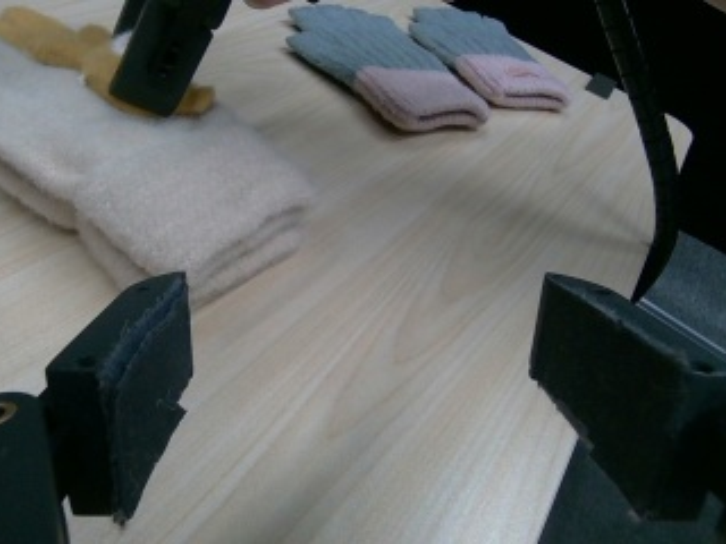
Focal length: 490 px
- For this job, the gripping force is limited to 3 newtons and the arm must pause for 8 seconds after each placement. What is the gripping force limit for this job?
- The gripping force is limited to 3 newtons.
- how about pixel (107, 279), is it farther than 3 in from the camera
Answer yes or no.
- Yes
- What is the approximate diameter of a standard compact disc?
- About 12 centimetres.
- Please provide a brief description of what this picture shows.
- A light wood-grain table holds a pair of knitted gloves and a fluffy cream item with mustard-coloured parts, with dark gripper jaws visible in the foreground.
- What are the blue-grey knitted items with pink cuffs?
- A pair of gloves.
